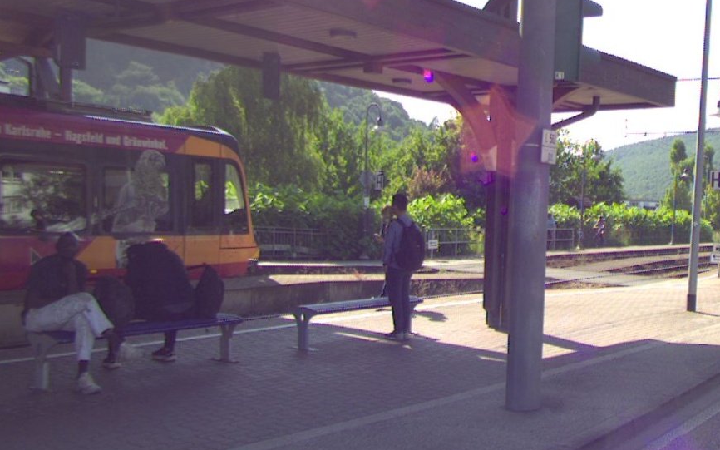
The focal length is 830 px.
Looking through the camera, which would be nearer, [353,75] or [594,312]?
[353,75]

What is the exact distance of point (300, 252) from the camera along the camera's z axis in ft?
91.1

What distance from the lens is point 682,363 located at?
26.6 feet

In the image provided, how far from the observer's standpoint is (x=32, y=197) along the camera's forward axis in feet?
58.0

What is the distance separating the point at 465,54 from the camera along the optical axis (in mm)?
8702

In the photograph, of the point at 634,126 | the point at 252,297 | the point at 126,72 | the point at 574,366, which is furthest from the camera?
the point at 634,126

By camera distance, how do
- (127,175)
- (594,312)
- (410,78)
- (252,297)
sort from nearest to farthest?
(410,78)
(594,312)
(252,297)
(127,175)

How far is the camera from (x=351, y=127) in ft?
185

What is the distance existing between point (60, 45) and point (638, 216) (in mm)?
51842

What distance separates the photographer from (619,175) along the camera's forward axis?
73249 millimetres

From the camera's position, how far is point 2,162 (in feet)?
48.4

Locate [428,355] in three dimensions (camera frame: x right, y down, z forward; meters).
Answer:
(0.73, 1.31, 8.62)

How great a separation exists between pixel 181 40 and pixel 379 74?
12.0 feet

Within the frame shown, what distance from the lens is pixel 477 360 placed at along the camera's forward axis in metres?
8.50

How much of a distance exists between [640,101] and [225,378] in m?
7.27

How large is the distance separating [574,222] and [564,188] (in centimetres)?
2643

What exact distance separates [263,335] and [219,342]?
1235 mm

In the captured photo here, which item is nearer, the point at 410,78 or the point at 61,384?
the point at 61,384

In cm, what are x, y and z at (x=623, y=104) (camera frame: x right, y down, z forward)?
(390, -174, 1178)

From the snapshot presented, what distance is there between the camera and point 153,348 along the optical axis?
8.83 metres

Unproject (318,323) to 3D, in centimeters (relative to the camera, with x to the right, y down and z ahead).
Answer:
(-50, 124, 1104)

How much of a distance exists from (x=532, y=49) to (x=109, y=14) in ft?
11.2

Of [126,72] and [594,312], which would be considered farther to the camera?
[594,312]
